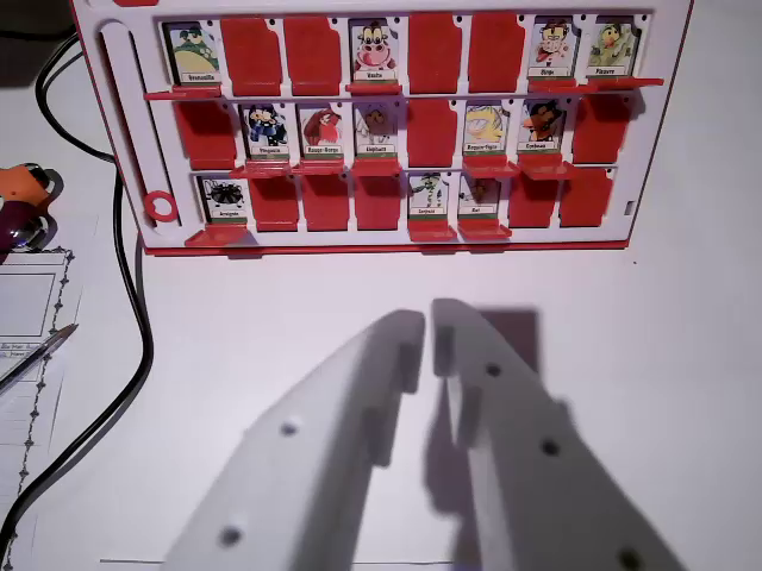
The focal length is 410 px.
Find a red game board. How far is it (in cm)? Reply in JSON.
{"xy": [381, 244], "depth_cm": 27.4}
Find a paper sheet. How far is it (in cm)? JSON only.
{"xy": [30, 315], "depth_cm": 26.7}
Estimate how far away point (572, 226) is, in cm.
26.6
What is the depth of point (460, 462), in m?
0.225
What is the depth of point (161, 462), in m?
0.233
